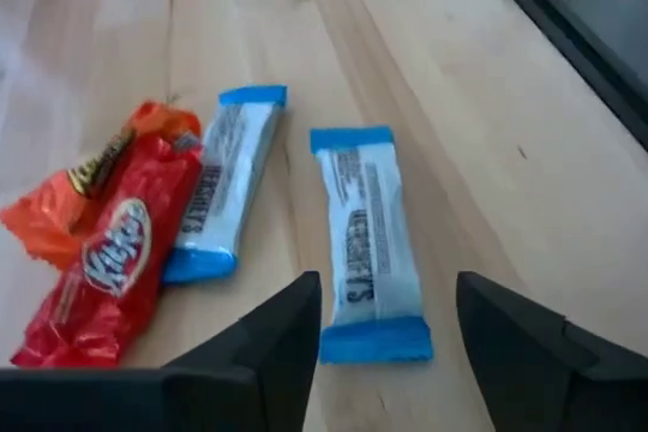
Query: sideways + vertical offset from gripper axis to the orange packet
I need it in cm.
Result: Correction is 12.2 cm to the left and 0.7 cm up.
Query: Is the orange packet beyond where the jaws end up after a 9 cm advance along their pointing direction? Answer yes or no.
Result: no
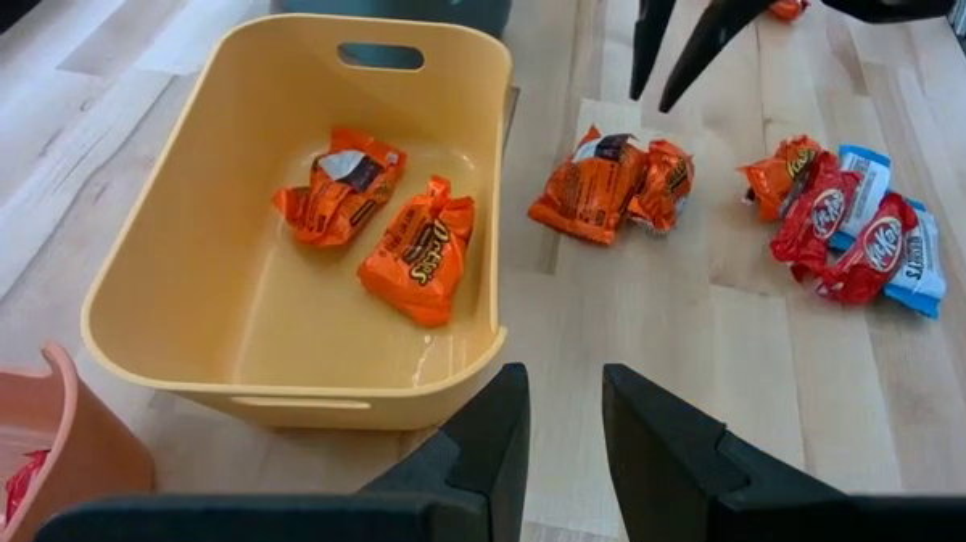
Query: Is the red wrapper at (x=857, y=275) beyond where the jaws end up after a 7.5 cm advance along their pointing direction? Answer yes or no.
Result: yes
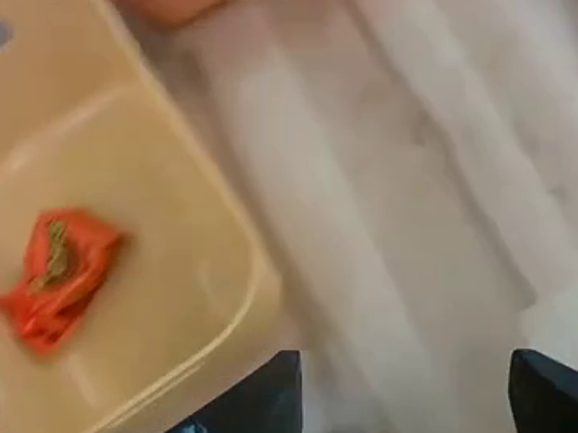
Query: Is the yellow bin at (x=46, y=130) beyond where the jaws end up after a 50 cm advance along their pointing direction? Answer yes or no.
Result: no
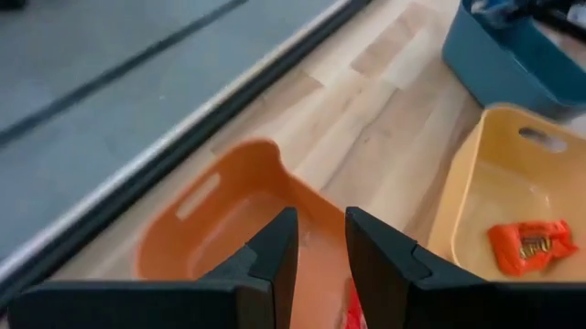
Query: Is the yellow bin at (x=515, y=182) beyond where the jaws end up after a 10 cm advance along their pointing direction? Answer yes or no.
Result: yes
